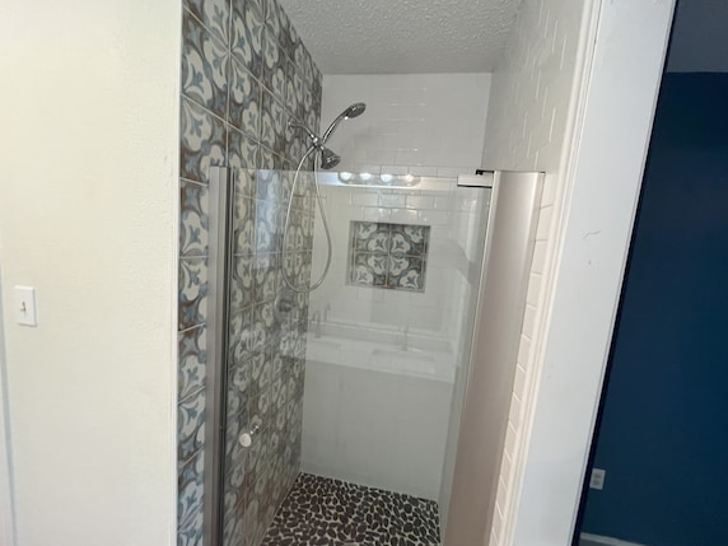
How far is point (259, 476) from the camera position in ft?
4.81

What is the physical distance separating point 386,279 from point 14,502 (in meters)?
1.73

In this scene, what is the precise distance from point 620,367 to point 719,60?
1.40 metres

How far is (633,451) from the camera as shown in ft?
5.50

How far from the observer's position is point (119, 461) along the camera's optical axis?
94 centimetres

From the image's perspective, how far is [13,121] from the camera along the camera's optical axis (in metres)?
0.87

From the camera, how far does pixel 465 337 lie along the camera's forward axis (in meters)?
1.54

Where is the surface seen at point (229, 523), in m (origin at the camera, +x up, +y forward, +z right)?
(-1.01, 1.23, -0.54)

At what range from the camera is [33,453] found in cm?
97

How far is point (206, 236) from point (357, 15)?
113 cm

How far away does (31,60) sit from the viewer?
0.85m

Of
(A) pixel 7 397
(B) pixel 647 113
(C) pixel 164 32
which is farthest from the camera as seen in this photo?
(A) pixel 7 397

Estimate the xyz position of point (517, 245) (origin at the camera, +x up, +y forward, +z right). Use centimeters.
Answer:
(7, 80, 38)

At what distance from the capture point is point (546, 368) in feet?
2.16

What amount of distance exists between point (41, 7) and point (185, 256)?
0.76 metres

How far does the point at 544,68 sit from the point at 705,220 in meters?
1.34

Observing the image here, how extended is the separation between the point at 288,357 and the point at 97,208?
1.11m

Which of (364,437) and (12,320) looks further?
(364,437)

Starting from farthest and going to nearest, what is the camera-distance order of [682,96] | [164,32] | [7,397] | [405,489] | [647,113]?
[405,489] > [682,96] > [7,397] > [164,32] > [647,113]

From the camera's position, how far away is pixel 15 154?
2.90 ft

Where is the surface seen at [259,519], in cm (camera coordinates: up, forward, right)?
(-120, 150, -51)

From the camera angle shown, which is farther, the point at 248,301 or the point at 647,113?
the point at 248,301

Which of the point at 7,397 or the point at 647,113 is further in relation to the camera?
the point at 7,397
